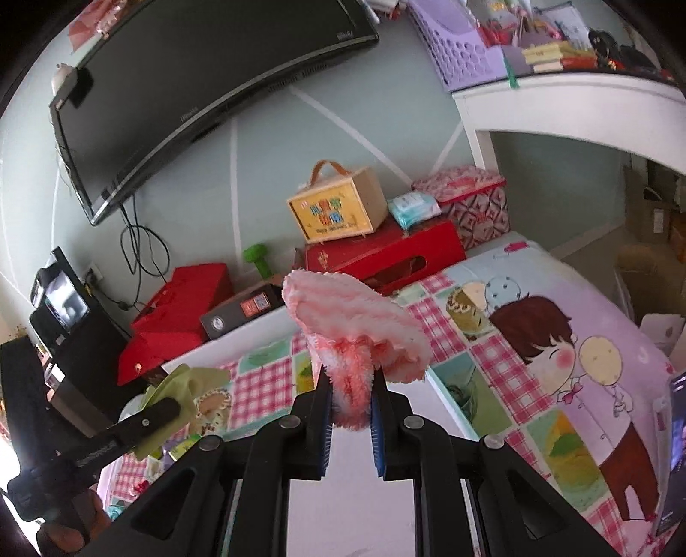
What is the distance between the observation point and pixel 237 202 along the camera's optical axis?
66.0 centimetres

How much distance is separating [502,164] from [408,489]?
0.878 m

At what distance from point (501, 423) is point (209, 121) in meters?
0.739

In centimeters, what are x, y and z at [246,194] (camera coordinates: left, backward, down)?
(28.1, -65.2, -30.1)

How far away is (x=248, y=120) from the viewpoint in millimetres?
539

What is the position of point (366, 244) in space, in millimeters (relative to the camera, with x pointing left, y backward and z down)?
(-41, -553, -125)

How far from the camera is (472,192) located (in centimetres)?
50.5

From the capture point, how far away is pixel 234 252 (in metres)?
0.737

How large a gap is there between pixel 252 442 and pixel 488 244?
2.163ft

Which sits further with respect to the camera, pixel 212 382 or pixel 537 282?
pixel 537 282

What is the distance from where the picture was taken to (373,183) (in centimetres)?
55.3

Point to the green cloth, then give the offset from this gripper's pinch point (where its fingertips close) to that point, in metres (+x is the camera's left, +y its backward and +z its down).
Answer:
[188,381], offset (0.139, -0.061, 0.032)

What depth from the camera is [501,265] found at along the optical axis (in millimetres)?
375

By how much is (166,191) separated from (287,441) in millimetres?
830

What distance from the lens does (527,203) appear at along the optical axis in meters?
0.721

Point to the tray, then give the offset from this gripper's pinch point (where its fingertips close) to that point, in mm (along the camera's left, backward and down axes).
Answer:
(400, 443), offset (-15, 58, 6)

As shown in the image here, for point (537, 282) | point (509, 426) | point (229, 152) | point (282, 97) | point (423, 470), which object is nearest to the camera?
point (423, 470)

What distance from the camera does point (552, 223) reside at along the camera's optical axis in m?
0.764

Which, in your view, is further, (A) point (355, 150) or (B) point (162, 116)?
(A) point (355, 150)
